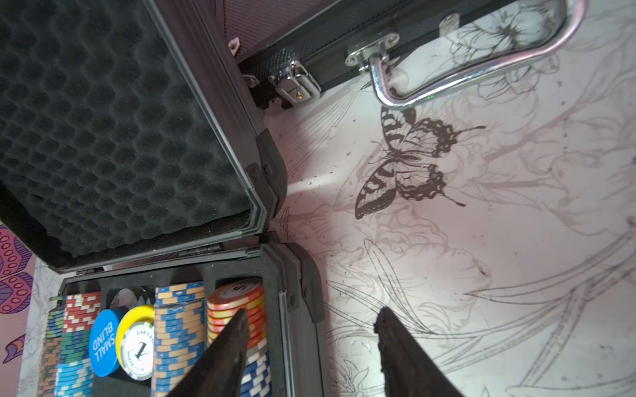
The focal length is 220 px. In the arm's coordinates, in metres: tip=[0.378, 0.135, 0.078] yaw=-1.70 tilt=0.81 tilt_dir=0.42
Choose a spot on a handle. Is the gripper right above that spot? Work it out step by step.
Handle: at (482, 70)
Where the gripper would land: (361, 292)
Error right in the picture ≈ 0.081 m
Error up in the picture ≈ 0.123 m
Picture right, in the arm's axes = (cos(yaw), sin(yaw)) = (cos(-1.70), sin(-1.70)) = (-0.129, -0.992)
Picture up, in the arm's axes = (-sin(yaw), cos(yaw)) = (0.992, -0.129)
Move = error right × picture right + error up × picture up = 0.081 × (-0.129, -0.992) + 0.123 × (0.992, -0.129) = (0.112, -0.096) m
Target = tip + move = (0.378, 0.135) + (0.112, -0.096) = (0.490, 0.039) m
Length of the move = √(0.112² + (-0.096)²) = 0.148 m
Lined up (within 0.02 m)? 0.148 ≥ 0.02, so no
